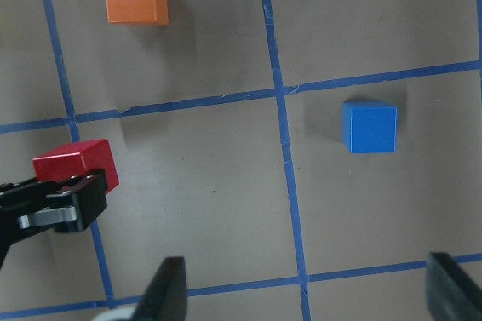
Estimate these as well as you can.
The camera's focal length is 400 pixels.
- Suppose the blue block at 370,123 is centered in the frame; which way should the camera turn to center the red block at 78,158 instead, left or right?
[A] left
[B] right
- [A] left
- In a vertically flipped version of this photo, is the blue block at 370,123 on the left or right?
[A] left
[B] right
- [B] right
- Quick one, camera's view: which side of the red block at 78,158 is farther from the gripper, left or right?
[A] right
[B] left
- [B] left
